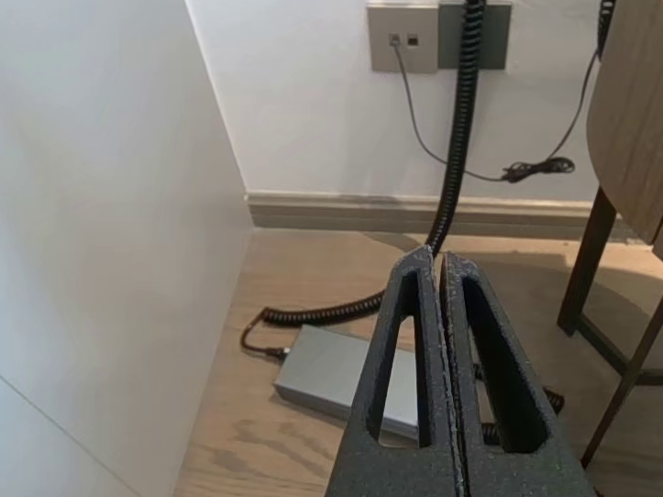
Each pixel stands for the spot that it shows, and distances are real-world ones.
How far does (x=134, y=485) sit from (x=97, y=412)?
0.120m

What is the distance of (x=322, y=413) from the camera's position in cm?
78.1

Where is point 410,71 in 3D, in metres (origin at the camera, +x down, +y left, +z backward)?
(-0.224, -0.102, -0.761)

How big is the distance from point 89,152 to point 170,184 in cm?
16.0

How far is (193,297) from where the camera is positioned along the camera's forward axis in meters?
0.798

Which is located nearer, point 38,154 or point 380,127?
point 38,154

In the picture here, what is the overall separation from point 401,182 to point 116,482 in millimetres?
563

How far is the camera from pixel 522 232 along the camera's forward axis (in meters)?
0.938

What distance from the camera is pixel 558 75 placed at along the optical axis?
73.3 cm

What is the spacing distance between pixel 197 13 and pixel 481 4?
1.143 ft

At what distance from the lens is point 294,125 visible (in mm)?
869

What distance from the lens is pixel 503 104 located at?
781 mm

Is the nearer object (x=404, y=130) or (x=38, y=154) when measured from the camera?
(x=38, y=154)

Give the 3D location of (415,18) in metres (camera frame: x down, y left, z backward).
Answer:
(-0.269, -0.101, -0.709)

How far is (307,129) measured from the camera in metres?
0.871

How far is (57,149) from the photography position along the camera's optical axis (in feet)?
1.734

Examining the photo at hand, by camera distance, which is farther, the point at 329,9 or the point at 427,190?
the point at 427,190

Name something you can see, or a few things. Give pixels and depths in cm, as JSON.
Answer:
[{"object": "grey power adapter", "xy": [323, 378], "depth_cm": 76.5}]
